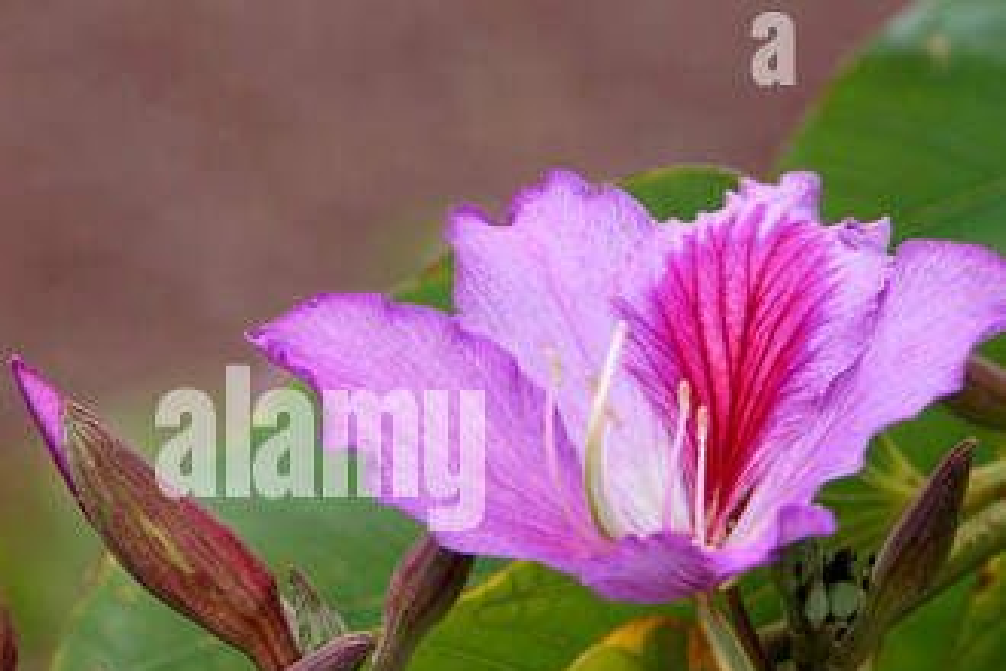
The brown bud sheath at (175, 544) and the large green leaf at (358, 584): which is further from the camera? The large green leaf sits farther back.
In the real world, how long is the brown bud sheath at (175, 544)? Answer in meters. That's around 0.04 meters.
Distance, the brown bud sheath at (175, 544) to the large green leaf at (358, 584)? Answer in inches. Close to 4 inches.
